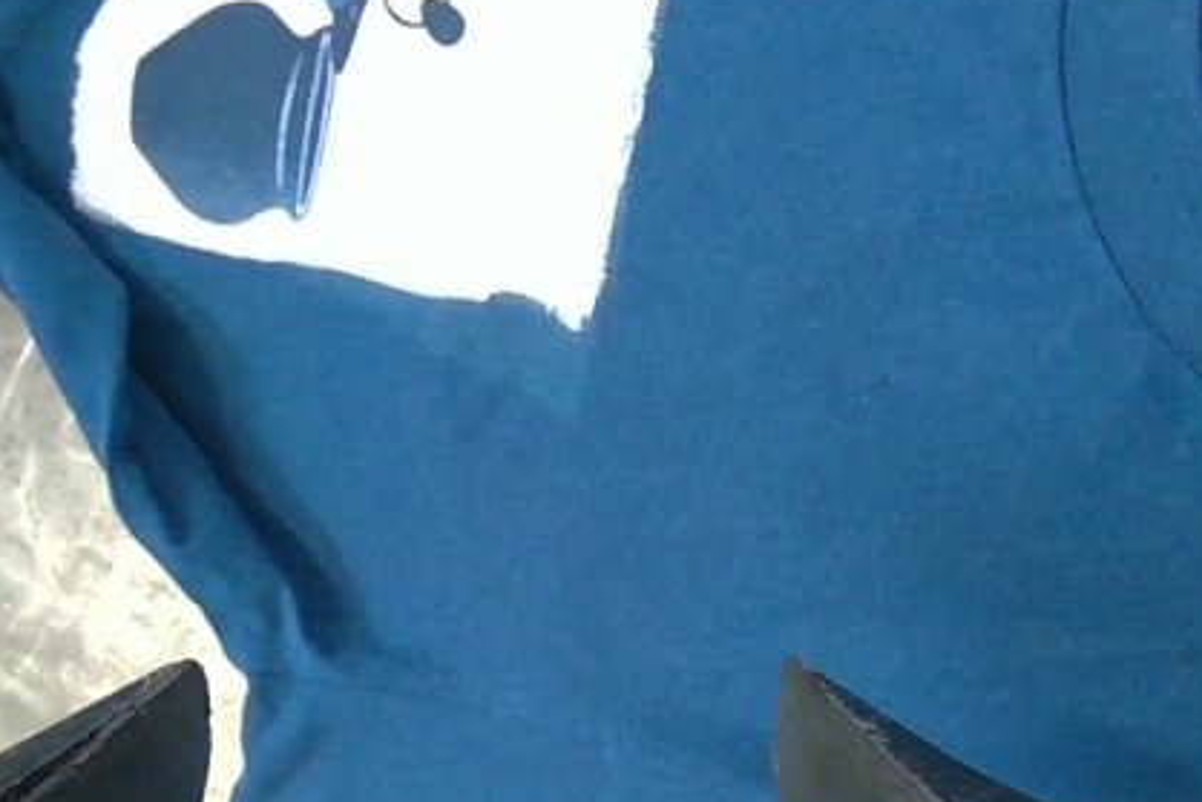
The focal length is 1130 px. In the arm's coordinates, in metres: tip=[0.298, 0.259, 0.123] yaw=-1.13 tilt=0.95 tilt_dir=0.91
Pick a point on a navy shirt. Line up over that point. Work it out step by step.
Navy shirt: pixel (582, 291)
Where the gripper would land: (773, 611)
Offset right in the picture ≈ -0.045 m
Offset up in the picture ≈ 0.070 m
Picture right, in the arm's axes = (cos(yaw), sin(yaw)) = (cos(-1.13), sin(-1.13)) = (0.427, -0.904)
Picture up, in the arm's axes = (-sin(yaw), cos(yaw)) = (0.904, 0.427)
Move = offset right × picture right + offset up × picture up = -0.045 × (0.427, -0.904) + 0.070 × (0.904, 0.427) = (0.044, 0.071) m
New position = tip + move = (0.298, 0.259) + (0.044, 0.071) = (0.342, 0.330) m
Distance to move = √(0.044² + 0.071²) = 0.084 m
Lined up already (within 0.02 m)? 0.084 ≥ 0.02, so no
